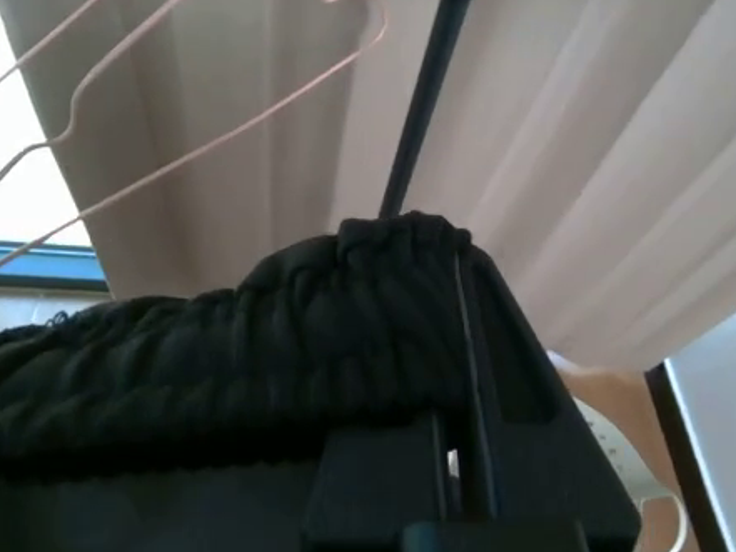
Query: Give me the depth of the point at [94, 137]. No need to be exact. Tell me briefly.
Result: It's 766 mm away.
Query: Depth check: which is nearer the camera, the point at [705, 200] or the point at [656, 294]? Tell me briefly.
Result: It's the point at [705, 200].
Query: what is distance of the point at [680, 482] to the camera
No need to be exact. Tell me briefly.
Result: Approximately 1389 mm.
Query: In this photo, does the point at [301, 119] lie less than 1000 mm from the point the shot was taken from?
Result: Yes.
Query: Estimate the camera's range to the point at [499, 62]. No need to be exact. Tell me briefly.
Result: About 679 mm.
Query: In this image, is the point at [242, 155] over 1000 mm away from the camera?
Result: No.
